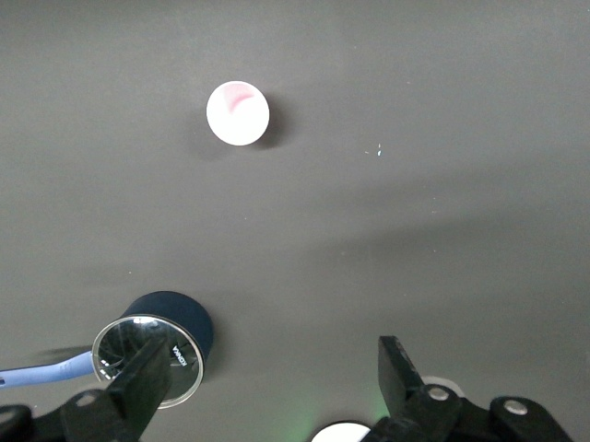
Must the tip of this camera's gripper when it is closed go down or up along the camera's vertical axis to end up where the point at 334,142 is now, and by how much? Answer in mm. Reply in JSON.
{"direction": "up", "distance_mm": 183}

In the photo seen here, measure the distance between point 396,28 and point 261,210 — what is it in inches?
12.52

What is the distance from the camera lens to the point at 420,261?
576 millimetres

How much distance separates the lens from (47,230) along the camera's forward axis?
57.8 cm

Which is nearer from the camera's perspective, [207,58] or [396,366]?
[396,366]

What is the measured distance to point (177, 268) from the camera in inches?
23.32

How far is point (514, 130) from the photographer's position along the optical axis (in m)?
0.511

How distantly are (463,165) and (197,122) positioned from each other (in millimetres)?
396

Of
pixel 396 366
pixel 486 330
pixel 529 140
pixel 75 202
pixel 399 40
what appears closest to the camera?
pixel 396 366

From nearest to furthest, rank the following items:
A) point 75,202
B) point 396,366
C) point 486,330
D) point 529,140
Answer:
point 396,366 < point 529,140 < point 75,202 < point 486,330

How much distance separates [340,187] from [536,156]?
291 millimetres

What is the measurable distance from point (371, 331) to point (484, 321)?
0.636ft

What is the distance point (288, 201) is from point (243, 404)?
1.338 ft

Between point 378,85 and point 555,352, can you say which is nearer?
point 378,85

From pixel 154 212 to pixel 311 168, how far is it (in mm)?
257

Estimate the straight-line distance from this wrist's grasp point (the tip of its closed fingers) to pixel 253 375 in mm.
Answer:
539

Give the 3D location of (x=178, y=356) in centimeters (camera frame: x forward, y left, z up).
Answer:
(54.7, 18.4, -20.3)

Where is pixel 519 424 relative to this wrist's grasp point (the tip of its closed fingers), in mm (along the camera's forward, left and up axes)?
(-74, -67, 12)

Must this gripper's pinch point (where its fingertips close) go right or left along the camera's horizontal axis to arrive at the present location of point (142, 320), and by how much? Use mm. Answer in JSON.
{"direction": "left", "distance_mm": 223}

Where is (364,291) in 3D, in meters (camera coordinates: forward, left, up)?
(0.596, -0.111, -0.111)

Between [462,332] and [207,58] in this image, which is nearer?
[207,58]

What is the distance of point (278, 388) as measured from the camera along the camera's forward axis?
662 millimetres

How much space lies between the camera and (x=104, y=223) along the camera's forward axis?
1.875 feet

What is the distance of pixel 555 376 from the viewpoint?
0.636 meters

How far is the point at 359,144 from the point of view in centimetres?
52.3

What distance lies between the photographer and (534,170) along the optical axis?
0.527m

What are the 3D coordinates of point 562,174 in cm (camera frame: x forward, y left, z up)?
(52.8, -39.5, 7.6)
